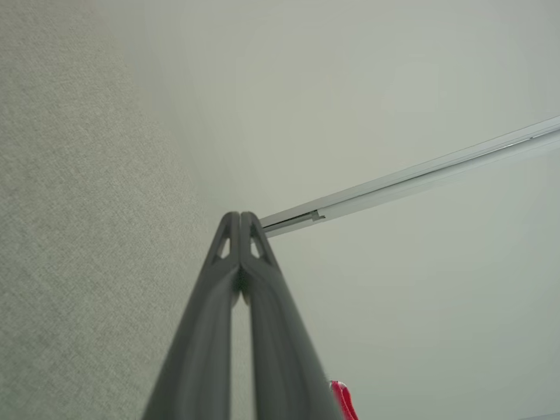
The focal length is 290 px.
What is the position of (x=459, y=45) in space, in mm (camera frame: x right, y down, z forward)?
(354, -326, 586)

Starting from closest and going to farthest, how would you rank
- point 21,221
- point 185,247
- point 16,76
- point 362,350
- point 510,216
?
point 21,221
point 16,76
point 185,247
point 510,216
point 362,350

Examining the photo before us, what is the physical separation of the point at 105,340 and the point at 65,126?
16.0cm

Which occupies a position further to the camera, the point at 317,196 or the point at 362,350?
the point at 362,350

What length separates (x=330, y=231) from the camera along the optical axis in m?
0.778

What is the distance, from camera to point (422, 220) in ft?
2.462

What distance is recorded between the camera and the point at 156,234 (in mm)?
258

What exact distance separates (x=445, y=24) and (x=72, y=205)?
704mm

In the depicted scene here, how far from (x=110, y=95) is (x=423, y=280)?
0.845m

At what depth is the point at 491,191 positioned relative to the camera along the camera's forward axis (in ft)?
2.327

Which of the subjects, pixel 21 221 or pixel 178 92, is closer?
pixel 21 221

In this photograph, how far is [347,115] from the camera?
648 mm

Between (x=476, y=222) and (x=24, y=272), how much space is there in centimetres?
86.3

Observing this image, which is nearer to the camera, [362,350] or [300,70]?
[300,70]

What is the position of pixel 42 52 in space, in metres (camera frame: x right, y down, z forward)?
(-0.188, -0.126, 0.199)

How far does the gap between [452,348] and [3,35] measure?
1.083 metres

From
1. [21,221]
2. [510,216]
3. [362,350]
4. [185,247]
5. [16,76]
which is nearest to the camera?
[21,221]

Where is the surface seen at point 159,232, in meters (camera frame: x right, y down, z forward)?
(-0.115, 0.022, 0.264)

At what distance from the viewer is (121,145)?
25.5 centimetres

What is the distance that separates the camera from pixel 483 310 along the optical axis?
31.87 inches

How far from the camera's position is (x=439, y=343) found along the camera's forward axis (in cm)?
85.0

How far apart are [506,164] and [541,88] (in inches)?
6.46

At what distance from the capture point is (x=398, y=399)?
947mm
